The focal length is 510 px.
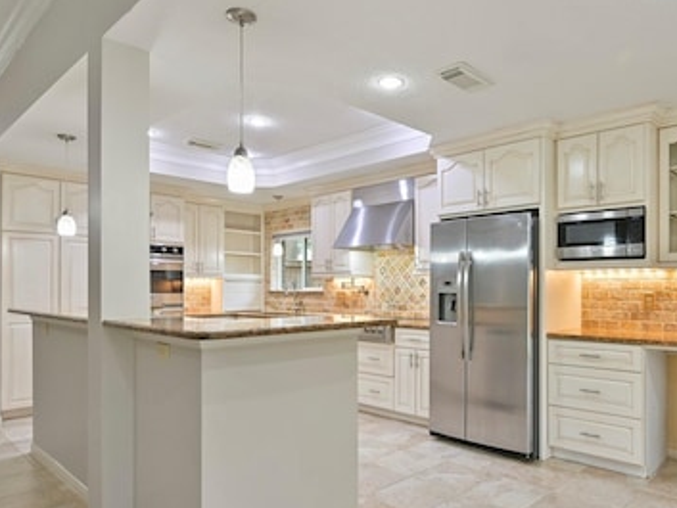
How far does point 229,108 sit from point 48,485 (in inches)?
113

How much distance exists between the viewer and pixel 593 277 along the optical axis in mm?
3879

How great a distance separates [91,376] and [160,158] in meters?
3.37

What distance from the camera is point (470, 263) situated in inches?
153

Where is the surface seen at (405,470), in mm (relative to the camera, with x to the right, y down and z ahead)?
(475, 1493, 3440)

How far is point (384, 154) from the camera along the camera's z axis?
4.90 metres

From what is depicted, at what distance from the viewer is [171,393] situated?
7.71 feet

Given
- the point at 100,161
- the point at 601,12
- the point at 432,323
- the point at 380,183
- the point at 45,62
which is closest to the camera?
the point at 601,12

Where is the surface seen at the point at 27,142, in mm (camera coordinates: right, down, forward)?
(-2485, -893, 4666)

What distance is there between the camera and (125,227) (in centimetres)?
268

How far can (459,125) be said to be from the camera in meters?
3.81

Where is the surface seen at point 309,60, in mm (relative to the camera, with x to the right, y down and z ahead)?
(-131, -1036, 2869)

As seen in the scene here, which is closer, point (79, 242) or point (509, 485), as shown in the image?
point (509, 485)

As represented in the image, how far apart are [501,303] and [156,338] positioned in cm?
242

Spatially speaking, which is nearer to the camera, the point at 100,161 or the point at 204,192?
the point at 100,161

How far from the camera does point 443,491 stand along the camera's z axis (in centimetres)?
306

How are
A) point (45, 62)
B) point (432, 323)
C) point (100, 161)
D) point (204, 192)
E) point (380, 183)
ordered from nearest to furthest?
1. point (100, 161)
2. point (45, 62)
3. point (432, 323)
4. point (380, 183)
5. point (204, 192)

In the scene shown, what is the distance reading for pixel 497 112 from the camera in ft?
11.5

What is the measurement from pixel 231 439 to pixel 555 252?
261 centimetres

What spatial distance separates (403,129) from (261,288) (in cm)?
354

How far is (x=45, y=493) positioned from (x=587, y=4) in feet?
13.2

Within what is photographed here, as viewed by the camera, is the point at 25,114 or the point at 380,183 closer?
the point at 25,114

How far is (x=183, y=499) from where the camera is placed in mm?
2242
